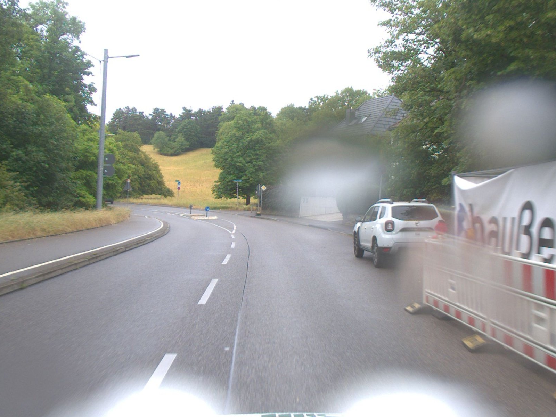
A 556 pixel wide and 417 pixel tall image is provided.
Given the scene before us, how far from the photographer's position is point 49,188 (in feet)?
89.2

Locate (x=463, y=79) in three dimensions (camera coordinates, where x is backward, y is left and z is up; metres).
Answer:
(-13.19, -4.35, 2.88)

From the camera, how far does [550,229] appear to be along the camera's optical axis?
518 cm

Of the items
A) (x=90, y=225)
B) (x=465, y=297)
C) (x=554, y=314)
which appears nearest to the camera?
(x=554, y=314)

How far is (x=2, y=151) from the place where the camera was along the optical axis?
26634mm

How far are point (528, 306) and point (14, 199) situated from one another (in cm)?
2262

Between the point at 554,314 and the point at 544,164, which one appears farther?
the point at 544,164

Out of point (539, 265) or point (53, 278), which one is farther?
point (53, 278)

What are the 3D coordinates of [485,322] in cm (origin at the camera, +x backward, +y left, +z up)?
(-650, -240, -126)

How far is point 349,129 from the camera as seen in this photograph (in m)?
57.7

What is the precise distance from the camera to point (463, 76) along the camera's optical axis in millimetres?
13114

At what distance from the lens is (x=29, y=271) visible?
11.2m

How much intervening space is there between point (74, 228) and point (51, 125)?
8.46 metres

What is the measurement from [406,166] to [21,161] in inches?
739

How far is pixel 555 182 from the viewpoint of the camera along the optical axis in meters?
5.16

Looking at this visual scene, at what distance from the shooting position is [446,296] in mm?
7683

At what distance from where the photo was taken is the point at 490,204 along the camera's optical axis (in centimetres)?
664

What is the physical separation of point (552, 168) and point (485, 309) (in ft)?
6.29

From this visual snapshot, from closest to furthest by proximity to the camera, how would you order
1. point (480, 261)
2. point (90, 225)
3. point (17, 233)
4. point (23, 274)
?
point (480, 261)
point (23, 274)
point (17, 233)
point (90, 225)

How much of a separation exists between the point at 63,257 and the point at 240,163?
6343cm

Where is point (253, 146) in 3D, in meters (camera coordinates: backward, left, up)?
(-78.93, 3.43, 8.31)

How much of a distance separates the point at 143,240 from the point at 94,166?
15.8 m

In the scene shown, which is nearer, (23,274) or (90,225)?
(23,274)
